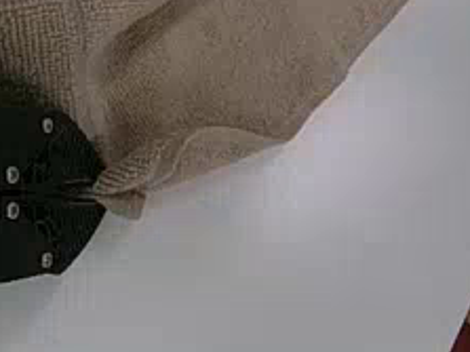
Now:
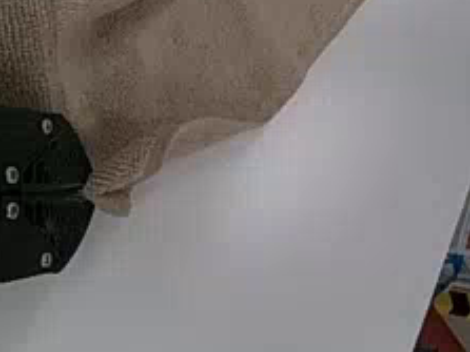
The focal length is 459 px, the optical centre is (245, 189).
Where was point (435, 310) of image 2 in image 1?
[467, 325]
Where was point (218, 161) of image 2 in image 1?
[243, 164]
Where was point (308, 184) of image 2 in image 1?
[341, 193]
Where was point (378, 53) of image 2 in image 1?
[428, 53]
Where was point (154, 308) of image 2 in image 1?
[163, 320]
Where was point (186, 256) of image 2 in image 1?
[201, 265]
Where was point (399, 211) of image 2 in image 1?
[438, 226]
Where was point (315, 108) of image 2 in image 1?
[354, 111]
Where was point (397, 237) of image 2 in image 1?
[434, 254]
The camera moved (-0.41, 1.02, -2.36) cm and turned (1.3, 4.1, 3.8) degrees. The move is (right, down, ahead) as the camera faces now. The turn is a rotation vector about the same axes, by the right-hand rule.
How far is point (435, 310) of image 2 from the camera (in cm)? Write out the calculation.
In image 1: (467, 325)
Lens distortion: small
With the camera's turn undone = (467, 325) rotated by (-1.3, -4.1, -3.8) degrees = (438, 318)
Shift in y = 318 - 310 = 8 px, too small to triangulate
Depth: about 228.9 cm
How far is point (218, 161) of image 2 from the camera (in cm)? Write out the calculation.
In image 1: (243, 164)
Lens distortion: small
With the camera's turn undone = (243, 164) rotated by (-1.3, -4.1, -3.8) degrees = (209, 176)
Shift in y = 176 - 161 = 15 px
Pixels from centre = 176 - 189 = -13 px
Depth = (focal length * move down - pixels from centre * move ahead) / shift = (459 * 1.02 - (-13) * (-2.36)) / 15 = (468.18 - 30.68) / 15 = 437.5 / 15 = 29.2 cm
